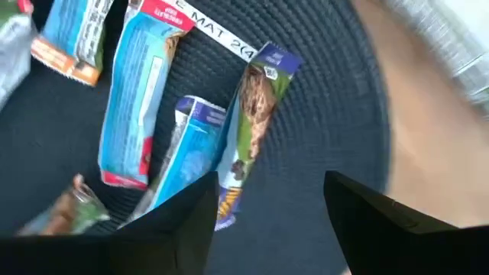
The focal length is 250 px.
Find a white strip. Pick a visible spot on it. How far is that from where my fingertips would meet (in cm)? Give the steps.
Where the fingertips would meet: at (272, 179), depth ~ 10.9 cm
White strip: at (157, 64), depth ~ 15.0 cm
Forward = object depth - fingertip depth = 15.0 - 10.9 = 4.1 cm
Right of the fingertips ~ -6.6 cm
Down from the fingertips ~ -6.3 cm
Total distance = sqrt(forward**2 + right**2 + down**2) = sqrt(4.1**2 + (-6.6)**2 + (-6.3)**2) = 10.0 cm
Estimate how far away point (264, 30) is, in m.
0.155
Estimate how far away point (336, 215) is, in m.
0.092
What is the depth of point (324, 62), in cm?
15.7
